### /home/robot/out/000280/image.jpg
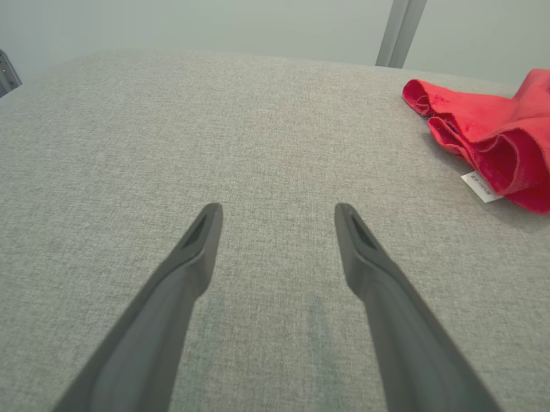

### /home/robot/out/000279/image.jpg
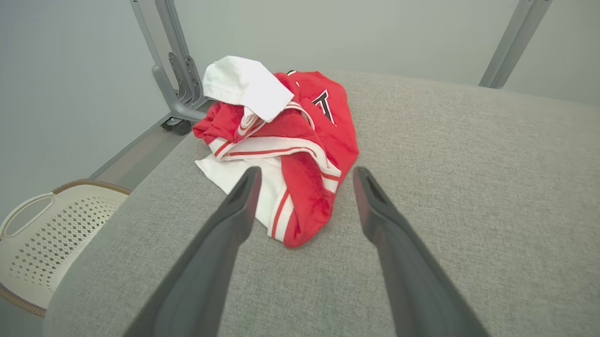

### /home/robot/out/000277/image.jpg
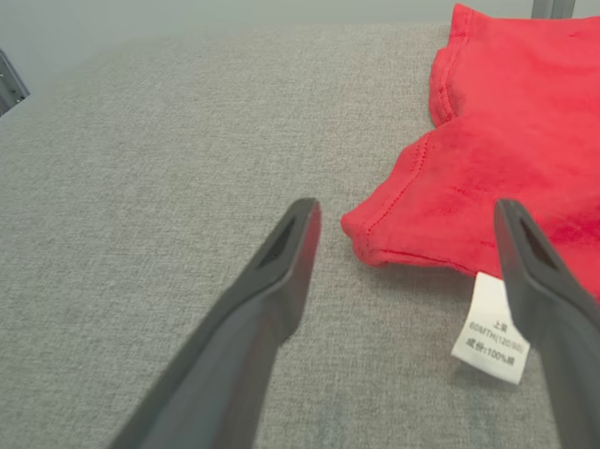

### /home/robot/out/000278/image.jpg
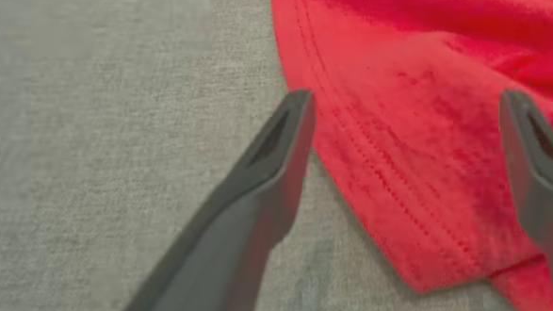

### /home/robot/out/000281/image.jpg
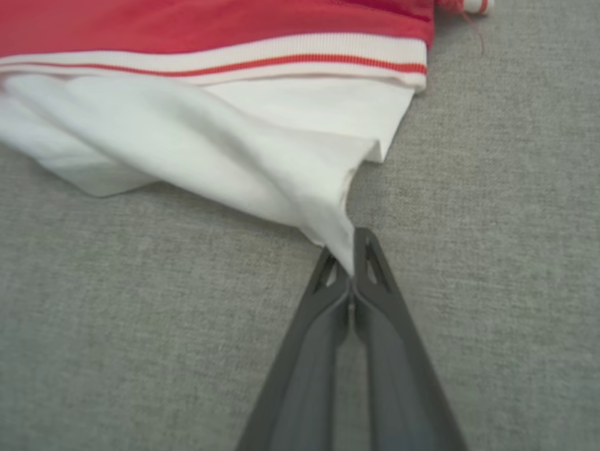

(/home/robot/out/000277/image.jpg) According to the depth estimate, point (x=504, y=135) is 19 cm from the camera.
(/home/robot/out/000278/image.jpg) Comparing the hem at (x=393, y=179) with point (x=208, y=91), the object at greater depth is point (x=208, y=91).
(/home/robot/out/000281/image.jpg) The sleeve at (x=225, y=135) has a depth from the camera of 11 cm.
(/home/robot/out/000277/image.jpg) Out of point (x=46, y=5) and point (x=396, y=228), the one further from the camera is point (x=46, y=5).
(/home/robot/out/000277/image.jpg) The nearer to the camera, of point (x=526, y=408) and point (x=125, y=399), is point (x=526, y=408).
